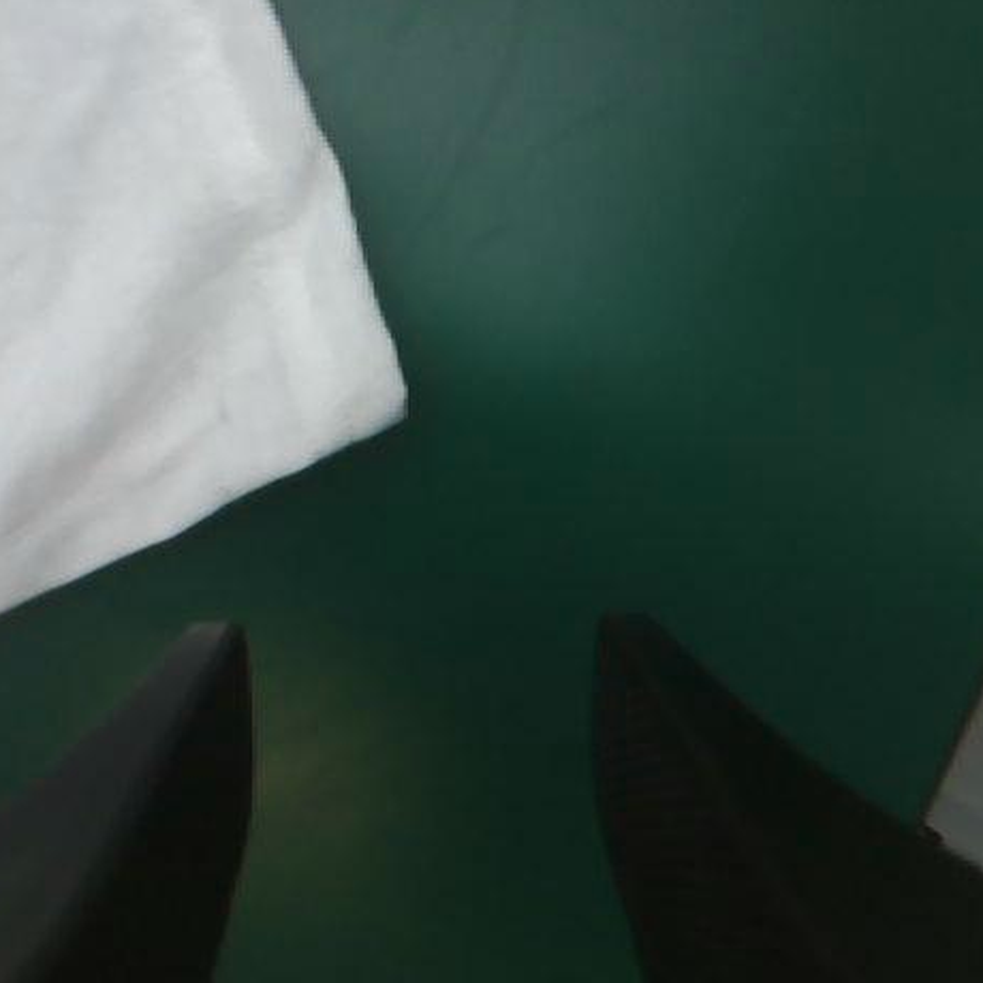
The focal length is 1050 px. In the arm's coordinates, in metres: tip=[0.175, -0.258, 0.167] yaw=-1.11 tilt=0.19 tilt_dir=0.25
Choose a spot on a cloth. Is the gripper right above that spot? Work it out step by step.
Cloth: pixel (58, 304)
Where the gripper would land: (400, 500)
Offset right in the picture ≈ -0.062 m
Offset up in the picture ≈ 0.041 m
Picture right, in the arm's axes = (cos(yaw), sin(yaw)) = (cos(-1.11), sin(-1.11)) = (0.445, -0.896)
Picture up, in the arm's axes = (-sin(yaw), cos(yaw)) = (0.896, 0.445)
Move = offset right × picture right + offset up × picture up = -0.062 × (0.445, -0.896) + 0.041 × (0.896, 0.445) = (0.009, 0.074) m
New position = tip + move = (0.175, -0.258) + (0.009, 0.074) = (0.184, -0.184) m
Length of the move = √(0.009² + 0.074²) = 0.075 m
Lined up (within 0.02 m)? 0.075 ≥ 0.02, so no
